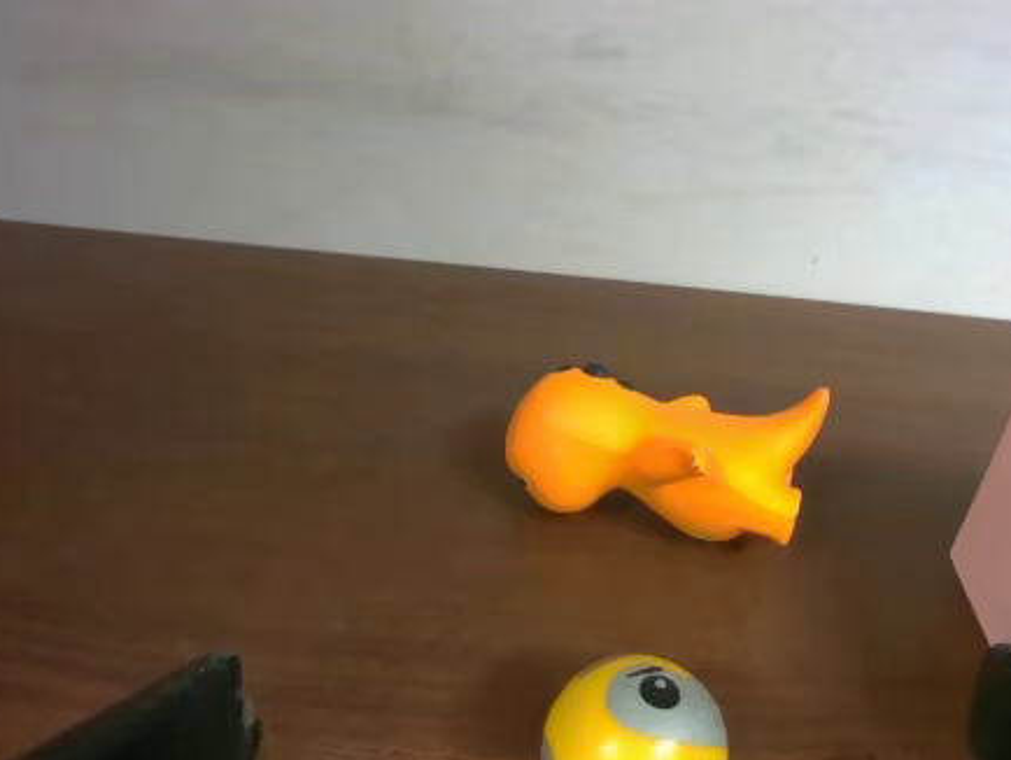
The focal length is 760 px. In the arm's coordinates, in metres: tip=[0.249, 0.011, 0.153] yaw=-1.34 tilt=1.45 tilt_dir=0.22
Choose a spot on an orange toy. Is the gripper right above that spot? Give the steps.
Orange toy: pixel (702, 462)
Going straight down, the gripper lands: below the picture
Error right in the picture ≈ 0.044 m
Error up in the picture ≈ 0.198 m
Picture right, in the arm's axes = (cos(yaw), sin(yaw)) = (cos(-1.34), sin(-1.34)) = (0.229, -0.973)
Picture up, in the arm's axes = (-sin(yaw), cos(yaw)) = (0.973, 0.229)
Move = error right × picture right + error up × picture up = 0.044 × (0.229, -0.973) + 0.198 × (0.973, 0.229) = (0.203, 0.003) m
Target = tip + move = (0.249, 0.011) + (0.203, 0.003) = (0.452, 0.014) m
Length of the move = √(0.203² + 0.003²) = 0.203 m
Lined up (within 0.02 m)? 0.203 ≥ 0.02, so no
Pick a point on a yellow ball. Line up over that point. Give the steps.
Yellow ball: pixel (634, 730)
Going straight down, the gripper lands: below the picture
Error right in the picture ≈ 0.015 m
Error up in the picture ≈ 0.073 m
Picture right, in the arm's axes = (cos(yaw), sin(yaw)) = (cos(-1.34), sin(-1.34)) = (0.229, -0.973)
Picture up, in the arm's axes = (-sin(yaw), cos(yaw)) = (0.973, 0.229)
Move = error right × picture right + error up × picture up = 0.015 × (0.229, -0.973) + 0.073 × (0.973, 0.229) = (0.074, 0.002) m
Target = tip + move = (0.249, 0.011) + (0.074, 0.002) = (0.323, 0.013) m
Length of the move = √(0.074² + 0.002²) = 0.074 m
Lined up already (within 0.02 m)? 0.074 ≥ 0.02, so no
